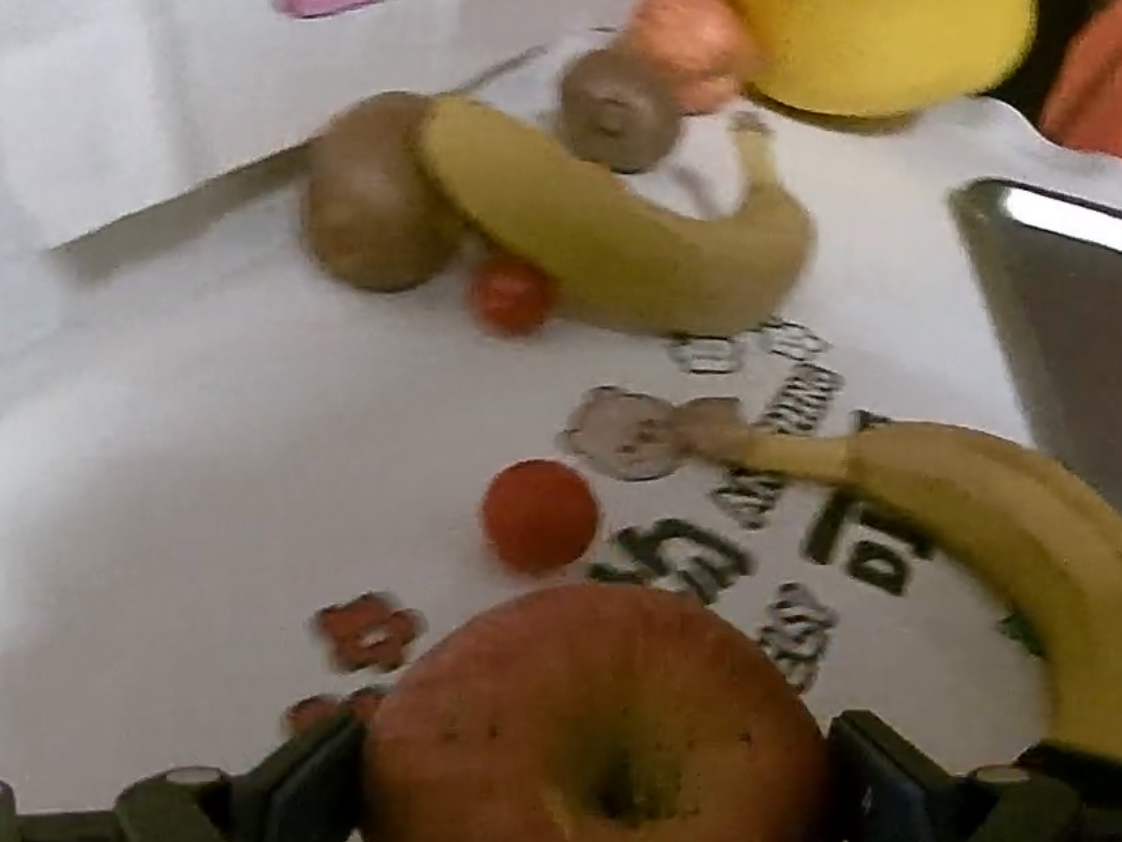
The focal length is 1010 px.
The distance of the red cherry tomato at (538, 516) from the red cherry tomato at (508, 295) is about 3.6 inches.
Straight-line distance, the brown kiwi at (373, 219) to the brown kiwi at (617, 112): 5.6 inches.
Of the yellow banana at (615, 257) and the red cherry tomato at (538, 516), the yellow banana is taller.
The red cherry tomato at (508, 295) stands 0.7 inches high.
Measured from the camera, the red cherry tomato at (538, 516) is 8.7 inches away.
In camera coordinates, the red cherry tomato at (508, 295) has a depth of 11.3 inches.
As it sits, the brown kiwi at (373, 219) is 2.0 inches tall.
